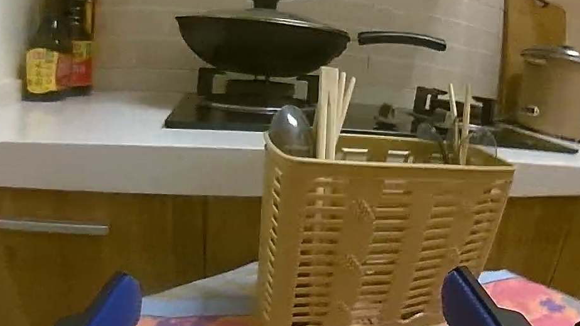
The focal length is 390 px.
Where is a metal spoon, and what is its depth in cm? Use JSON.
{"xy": [290, 130], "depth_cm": 26.8}
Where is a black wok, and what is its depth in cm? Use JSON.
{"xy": [262, 42], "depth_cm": 55.8}
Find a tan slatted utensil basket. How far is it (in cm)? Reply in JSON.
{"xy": [363, 235], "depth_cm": 23.7}
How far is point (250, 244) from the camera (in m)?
0.425
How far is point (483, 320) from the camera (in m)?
0.082
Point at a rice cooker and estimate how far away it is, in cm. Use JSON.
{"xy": [562, 81], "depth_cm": 80.0}
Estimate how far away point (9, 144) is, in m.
0.321
